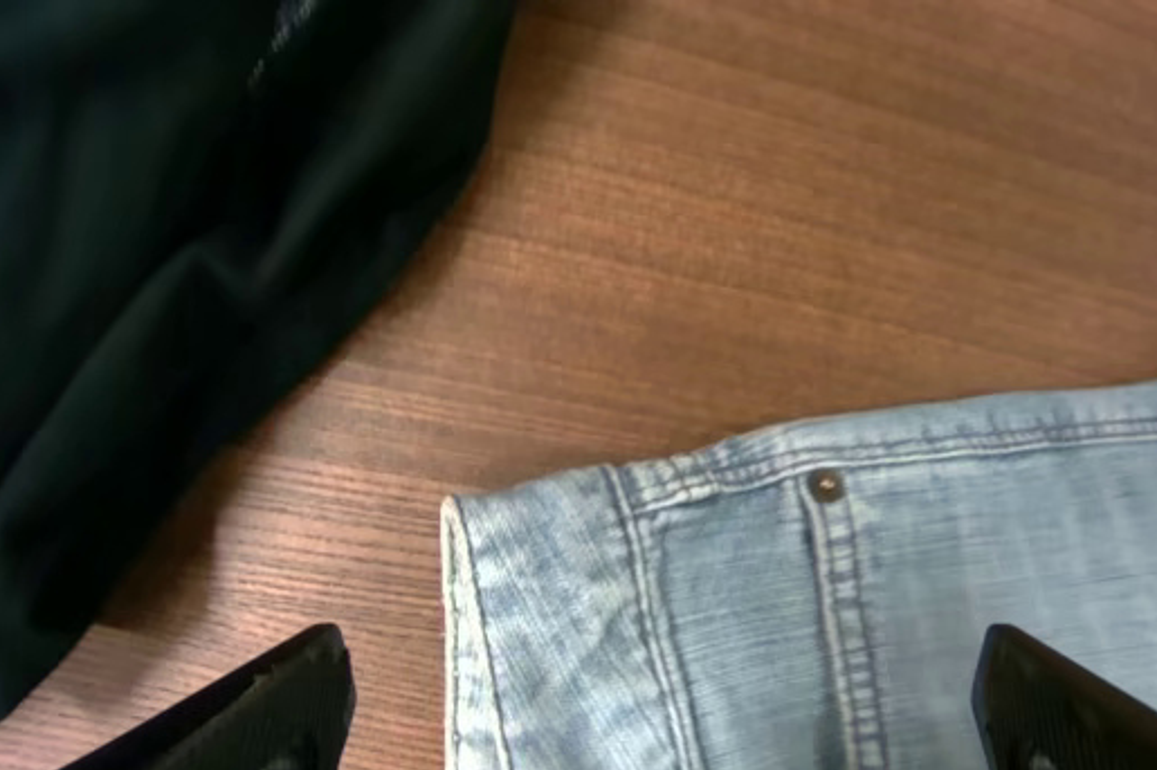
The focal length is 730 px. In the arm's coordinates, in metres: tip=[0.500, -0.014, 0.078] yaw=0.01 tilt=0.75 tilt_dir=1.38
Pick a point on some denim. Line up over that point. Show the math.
Denim: pixel (717, 625)
Where the gripper would land: (599, 640)
Offset right in the image ≈ 0.029 m
Offset up in the image ≈ 0.004 m
Image right, in the arm's axes = (cos(yaw), sin(yaw)) = (cos(0.01), sin(0.01)) = (1.000, 0.010)
Image up, in the arm's axes = (-sin(yaw), cos(yaw)) = (-0.010, 1.000)
Move = offset right · image right + offset up · image up = 0.029 · (1.000, 0.010) + 0.004 · (-0.010, 1.000) = (0.029, 0.004) m
Target = tip + move = (0.500, -0.014) + (0.029, 0.004) = (0.529, -0.010) m
Length of the move = √(0.029² + 0.004²) = 0.029 m
Already lined up (within 0.02 m)? 0.029 ≥ 0.02, so no
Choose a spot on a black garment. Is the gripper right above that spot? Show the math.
Black garment: pixel (216, 147)
Where the gripper would land: (599, 640)
Offset right in the image ≈ -0.082 m
Offset up in the image ≈ 0.091 m
Image right, in the arm's axes = (cos(yaw), sin(yaw)) = (cos(0.01), sin(0.01)) = (1.000, 0.010)
Image up, in the arm's axes = (-sin(yaw), cos(yaw)) = (-0.010, 1.000)
Move = offset right · image right + offset up · image up = -0.082 · (1.000, 0.010) + 0.091 · (-0.010, 1.000) = (-0.083, 0.090) m
Target = tip + move = (0.500, -0.014) + (-0.083, 0.090) = (0.417, 0.076) m
Length of the move = √((-0.083)² + 0.090²) = 0.122 m
Lined up (within 0.02 m)? 0.122 ≥ 0.02, so no
